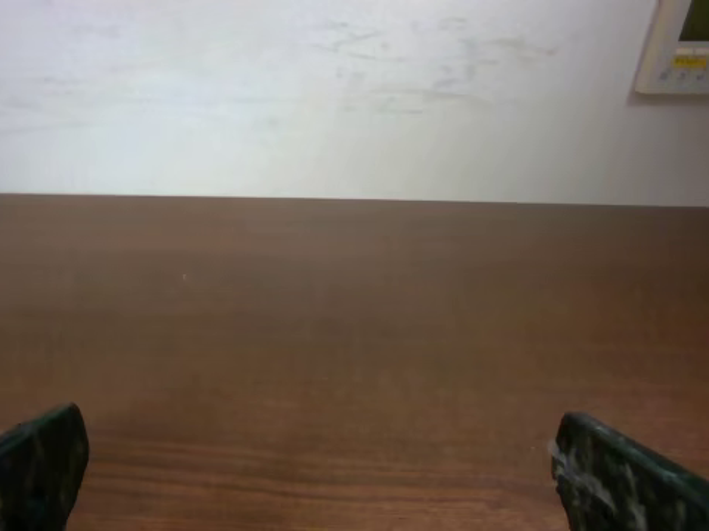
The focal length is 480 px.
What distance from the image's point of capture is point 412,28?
52.8 cm

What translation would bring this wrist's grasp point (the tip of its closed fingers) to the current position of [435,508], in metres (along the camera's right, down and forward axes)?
(0.050, 0.099, 0.170)

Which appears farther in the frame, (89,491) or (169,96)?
(169,96)

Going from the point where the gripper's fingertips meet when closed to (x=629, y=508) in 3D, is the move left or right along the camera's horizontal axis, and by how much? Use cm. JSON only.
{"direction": "right", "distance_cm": 4.9}

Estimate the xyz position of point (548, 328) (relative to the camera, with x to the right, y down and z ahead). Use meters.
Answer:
(0.162, 0.053, 0.412)

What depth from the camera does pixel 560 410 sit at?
1.088 feet

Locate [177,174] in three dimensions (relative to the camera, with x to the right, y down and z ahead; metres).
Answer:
(-0.229, -0.118, 0.607)

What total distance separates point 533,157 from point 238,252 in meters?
0.378

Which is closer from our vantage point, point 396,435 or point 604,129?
point 396,435

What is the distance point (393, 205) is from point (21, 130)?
1.573 ft

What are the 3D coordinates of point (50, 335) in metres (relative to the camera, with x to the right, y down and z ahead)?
(-0.247, 0.057, 0.372)

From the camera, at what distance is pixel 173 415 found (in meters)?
0.310

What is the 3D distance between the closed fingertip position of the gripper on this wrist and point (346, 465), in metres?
0.208

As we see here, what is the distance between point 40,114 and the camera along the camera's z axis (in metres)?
0.563

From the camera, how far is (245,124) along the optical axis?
576 millimetres

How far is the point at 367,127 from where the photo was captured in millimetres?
582

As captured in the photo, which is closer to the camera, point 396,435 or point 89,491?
point 89,491

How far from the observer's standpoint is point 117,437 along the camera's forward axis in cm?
29.2

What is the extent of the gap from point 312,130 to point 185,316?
11.42 inches

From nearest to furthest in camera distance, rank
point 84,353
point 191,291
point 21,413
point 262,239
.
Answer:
point 21,413, point 84,353, point 191,291, point 262,239

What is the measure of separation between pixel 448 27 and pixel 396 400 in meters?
0.411

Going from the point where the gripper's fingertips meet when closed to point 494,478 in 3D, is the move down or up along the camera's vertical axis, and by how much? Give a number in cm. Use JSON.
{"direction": "down", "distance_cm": 8.9}

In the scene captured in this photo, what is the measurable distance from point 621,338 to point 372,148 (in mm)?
341

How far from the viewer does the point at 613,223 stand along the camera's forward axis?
1.953 ft

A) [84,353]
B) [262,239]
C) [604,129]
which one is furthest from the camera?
[604,129]

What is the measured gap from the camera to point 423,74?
55.3cm

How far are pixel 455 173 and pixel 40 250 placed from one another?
0.489 m
